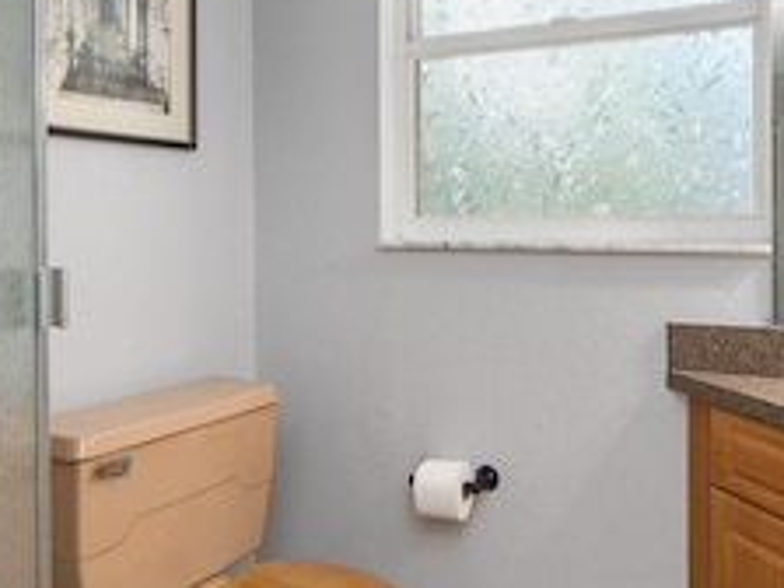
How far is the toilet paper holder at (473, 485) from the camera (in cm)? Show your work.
Edges: (407, 479), (500, 479)
True span ≈ 21.8 cm
Apparent span = 500 − 407 = 93 px
Focal length ≈ 820 px
Depth = focal length × true span ÷ apparent span = 820 × 21.8 ÷ 93 = 192.2 cm
